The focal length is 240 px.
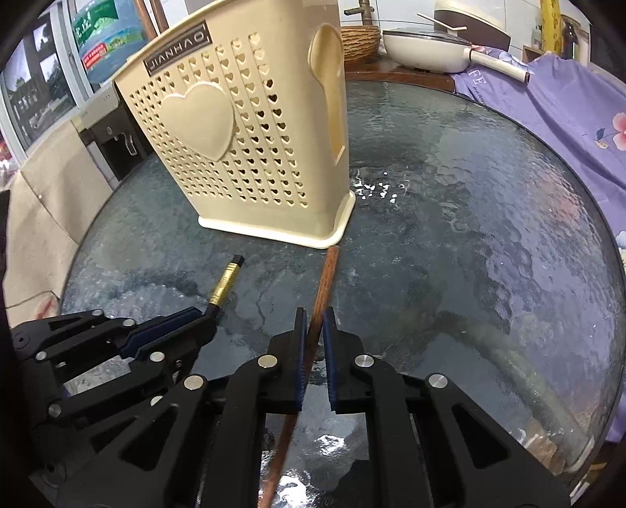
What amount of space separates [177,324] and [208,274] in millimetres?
58

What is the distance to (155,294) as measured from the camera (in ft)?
0.548

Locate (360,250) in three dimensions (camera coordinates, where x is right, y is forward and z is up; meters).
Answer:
(0.032, 0.160, 0.001)

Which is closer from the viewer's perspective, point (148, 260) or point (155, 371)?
point (155, 371)

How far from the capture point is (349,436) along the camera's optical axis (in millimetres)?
92

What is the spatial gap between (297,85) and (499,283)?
0.533 feet

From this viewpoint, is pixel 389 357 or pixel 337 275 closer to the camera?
pixel 389 357

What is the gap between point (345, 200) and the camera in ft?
0.559

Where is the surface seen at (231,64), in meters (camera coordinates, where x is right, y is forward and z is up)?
(-0.034, 0.073, 0.078)

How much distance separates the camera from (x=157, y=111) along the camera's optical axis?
104 mm

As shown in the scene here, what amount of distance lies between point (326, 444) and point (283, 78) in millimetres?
165

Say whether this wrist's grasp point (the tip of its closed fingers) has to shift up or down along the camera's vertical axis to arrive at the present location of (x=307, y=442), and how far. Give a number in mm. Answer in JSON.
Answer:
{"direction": "down", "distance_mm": 59}

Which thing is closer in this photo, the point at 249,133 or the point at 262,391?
the point at 262,391

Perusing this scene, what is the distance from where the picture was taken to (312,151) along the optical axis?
0.353 feet

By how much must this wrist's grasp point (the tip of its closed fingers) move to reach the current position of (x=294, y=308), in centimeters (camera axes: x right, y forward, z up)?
(-1.2, 1.3, 0.3)

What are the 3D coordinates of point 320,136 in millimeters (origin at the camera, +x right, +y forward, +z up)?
(3, 103, 54)

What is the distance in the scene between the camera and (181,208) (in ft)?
0.766

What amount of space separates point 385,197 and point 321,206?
0.250 feet

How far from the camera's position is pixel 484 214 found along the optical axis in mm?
159

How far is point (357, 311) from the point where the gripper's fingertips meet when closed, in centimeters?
2.5

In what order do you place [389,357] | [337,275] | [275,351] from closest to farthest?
[275,351] < [389,357] < [337,275]

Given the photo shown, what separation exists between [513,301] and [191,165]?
23.3 cm

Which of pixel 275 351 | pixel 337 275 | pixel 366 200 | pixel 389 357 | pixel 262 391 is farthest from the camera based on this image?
pixel 366 200

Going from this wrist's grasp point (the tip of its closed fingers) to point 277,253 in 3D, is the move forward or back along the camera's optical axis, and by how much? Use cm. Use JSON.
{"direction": "forward", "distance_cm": 4.1}

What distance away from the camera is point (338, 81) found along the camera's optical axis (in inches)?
3.93

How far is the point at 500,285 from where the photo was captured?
123 millimetres

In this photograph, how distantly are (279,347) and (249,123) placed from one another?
10.0 centimetres
